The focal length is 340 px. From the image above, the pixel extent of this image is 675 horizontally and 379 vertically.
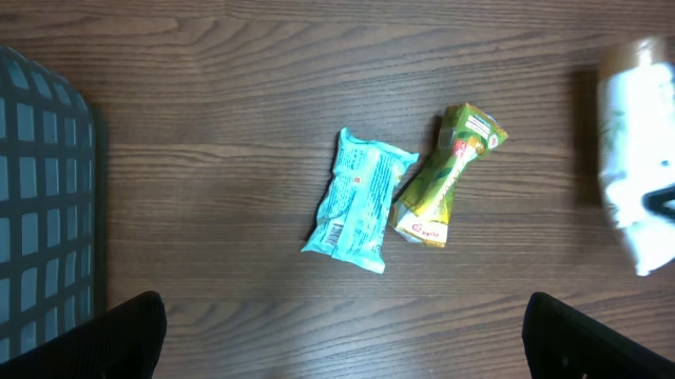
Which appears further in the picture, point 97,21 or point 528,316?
point 97,21

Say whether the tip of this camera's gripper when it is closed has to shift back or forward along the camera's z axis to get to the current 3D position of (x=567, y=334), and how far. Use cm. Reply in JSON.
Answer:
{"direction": "back", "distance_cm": 2.3}

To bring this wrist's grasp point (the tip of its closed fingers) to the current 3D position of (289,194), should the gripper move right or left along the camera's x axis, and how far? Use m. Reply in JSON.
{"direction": "left", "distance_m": 0.049}

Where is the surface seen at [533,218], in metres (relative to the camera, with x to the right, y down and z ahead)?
(0.211, 0.030, 0.369)

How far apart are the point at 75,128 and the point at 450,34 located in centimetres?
35.3

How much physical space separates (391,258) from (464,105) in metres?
0.17

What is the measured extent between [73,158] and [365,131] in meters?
0.25

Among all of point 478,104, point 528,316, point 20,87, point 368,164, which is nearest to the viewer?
point 528,316

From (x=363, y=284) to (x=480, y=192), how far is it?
0.520 ft

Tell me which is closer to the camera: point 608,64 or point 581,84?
point 608,64

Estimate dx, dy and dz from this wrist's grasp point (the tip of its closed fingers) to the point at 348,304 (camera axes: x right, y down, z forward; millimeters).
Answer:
(12, 87, 266)

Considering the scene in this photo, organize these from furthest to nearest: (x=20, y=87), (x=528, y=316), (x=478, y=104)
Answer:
(x=478, y=104) → (x=20, y=87) → (x=528, y=316)

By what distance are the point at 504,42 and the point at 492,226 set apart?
195 mm

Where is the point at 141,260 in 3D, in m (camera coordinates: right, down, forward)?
(-0.199, 0.071, 0.344)

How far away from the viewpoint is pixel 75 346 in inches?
2.63

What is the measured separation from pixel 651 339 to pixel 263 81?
51.6cm

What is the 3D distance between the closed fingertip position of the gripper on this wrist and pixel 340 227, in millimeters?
234

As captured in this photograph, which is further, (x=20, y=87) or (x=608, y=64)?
(x=608, y=64)

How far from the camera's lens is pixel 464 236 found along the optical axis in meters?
0.36

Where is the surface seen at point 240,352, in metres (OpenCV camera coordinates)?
(-0.102, 0.169, 0.356)

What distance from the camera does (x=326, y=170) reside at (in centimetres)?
35.2

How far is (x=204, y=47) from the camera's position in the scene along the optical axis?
1.105 feet

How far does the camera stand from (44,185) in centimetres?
23.1

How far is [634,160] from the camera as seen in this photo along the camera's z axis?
30.7cm

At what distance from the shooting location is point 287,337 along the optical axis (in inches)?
14.13

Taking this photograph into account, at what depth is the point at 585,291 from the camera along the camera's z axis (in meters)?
0.38

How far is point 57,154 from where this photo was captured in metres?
0.24
